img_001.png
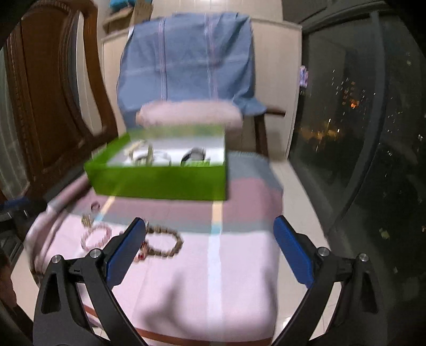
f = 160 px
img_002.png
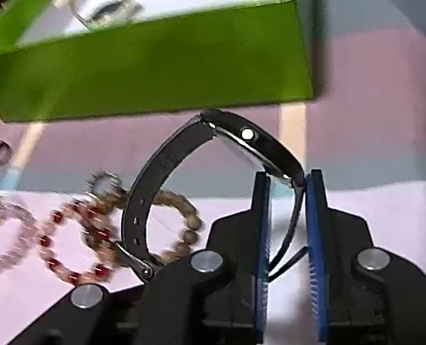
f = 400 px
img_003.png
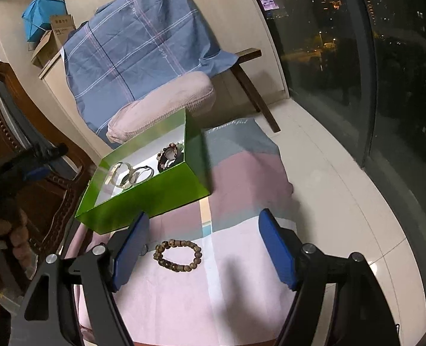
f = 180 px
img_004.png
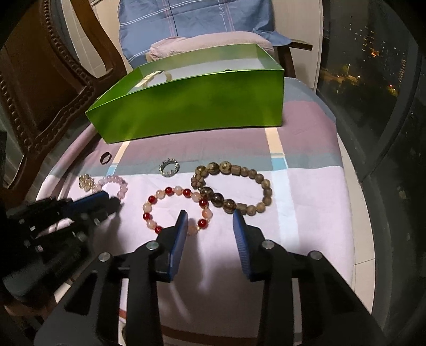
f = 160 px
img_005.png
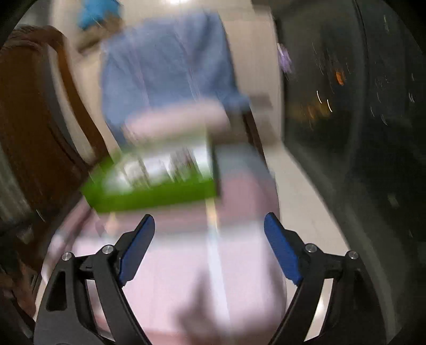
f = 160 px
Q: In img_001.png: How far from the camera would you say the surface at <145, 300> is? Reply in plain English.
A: Maybe 13.2 cm.
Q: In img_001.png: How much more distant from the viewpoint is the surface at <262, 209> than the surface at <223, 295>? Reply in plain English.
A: 10.5 cm, approximately.
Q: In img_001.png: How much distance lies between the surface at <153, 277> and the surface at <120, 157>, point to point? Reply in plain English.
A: I get 33.1 cm.
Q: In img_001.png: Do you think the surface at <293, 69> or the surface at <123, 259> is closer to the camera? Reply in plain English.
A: That would be the surface at <123, 259>.
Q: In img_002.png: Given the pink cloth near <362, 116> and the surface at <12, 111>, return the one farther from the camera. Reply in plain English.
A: The surface at <12, 111> is more distant.
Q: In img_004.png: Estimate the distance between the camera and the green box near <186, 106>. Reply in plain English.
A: Estimated at 17.5 cm.
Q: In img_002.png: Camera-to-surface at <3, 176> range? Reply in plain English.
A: Depth: 28.2 cm.
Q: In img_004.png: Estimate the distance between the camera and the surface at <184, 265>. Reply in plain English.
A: It's roughly 11.0 cm from the lens.
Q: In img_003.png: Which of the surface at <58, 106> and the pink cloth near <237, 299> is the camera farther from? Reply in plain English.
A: The surface at <58, 106> is the more distant one.
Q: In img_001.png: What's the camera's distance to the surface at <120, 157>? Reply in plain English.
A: It's about 38.6 cm away.
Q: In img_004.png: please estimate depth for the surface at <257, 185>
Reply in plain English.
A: The depth is 14.3 cm.
